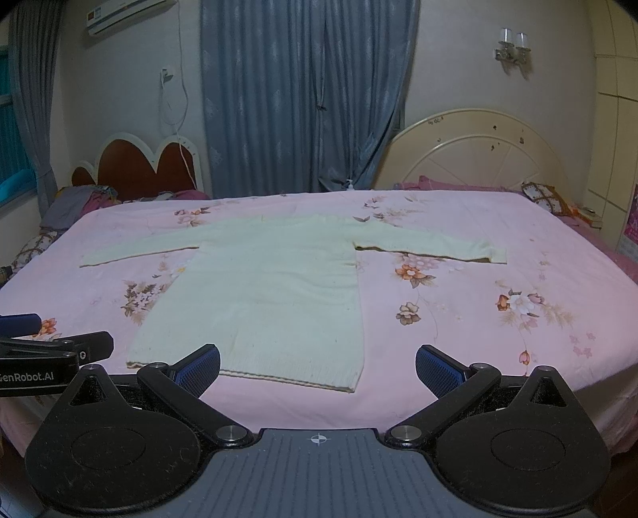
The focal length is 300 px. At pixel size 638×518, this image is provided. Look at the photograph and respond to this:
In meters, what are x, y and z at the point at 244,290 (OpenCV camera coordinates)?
(-0.130, 0.028, 0.497)

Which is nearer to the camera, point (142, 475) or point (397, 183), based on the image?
point (142, 475)

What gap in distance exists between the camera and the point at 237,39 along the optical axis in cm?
138.8

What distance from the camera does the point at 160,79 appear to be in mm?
1534

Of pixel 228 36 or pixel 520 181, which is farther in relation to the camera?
pixel 520 181

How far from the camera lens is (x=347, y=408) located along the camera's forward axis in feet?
0.97

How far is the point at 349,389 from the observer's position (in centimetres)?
31.8

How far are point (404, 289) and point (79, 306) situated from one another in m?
0.64

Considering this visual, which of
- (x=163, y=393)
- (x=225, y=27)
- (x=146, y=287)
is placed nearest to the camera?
(x=163, y=393)

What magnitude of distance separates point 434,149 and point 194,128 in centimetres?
163.6

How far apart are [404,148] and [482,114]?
639 millimetres

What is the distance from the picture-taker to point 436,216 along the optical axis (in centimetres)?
74.4

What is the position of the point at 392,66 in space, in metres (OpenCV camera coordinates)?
(0.449, -1.308, 1.497)

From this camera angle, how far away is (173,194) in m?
1.86

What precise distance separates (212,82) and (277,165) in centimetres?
74.4

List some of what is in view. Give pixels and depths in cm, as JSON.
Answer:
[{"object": "sweater", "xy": [270, 295], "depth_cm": 48.4}]

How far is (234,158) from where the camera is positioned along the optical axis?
1.80m

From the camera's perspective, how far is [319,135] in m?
1.73
